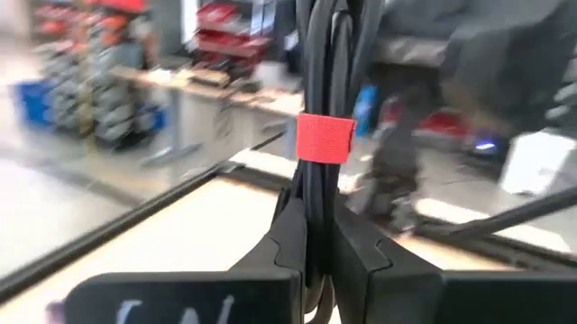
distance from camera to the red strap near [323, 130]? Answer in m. Approximately 0.077 m.
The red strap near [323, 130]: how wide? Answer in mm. Just about 15 mm.
